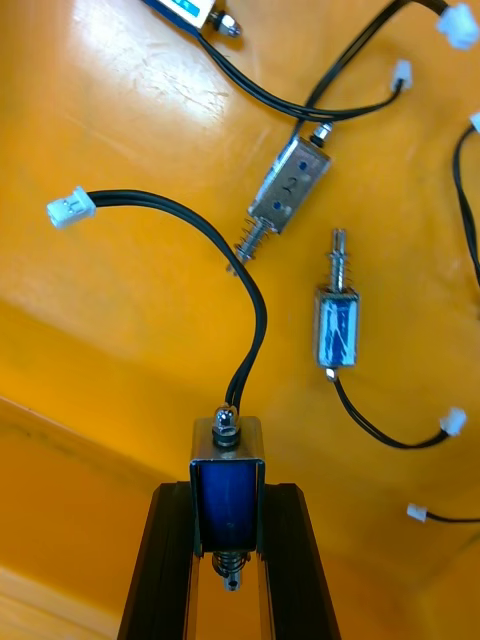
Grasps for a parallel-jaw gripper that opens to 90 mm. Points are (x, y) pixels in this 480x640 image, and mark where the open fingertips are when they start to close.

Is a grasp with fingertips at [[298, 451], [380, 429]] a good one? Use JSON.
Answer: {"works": false, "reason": "slips"}

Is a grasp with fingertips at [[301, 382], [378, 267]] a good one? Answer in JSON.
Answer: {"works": true}

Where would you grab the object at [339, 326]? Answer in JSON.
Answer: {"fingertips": [[289, 366], [381, 344]]}

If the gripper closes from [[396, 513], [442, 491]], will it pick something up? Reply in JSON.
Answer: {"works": true}

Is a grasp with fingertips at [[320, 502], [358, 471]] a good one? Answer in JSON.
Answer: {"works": false, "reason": "misses"}

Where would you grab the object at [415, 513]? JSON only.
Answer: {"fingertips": [[413, 525], [447, 488]]}

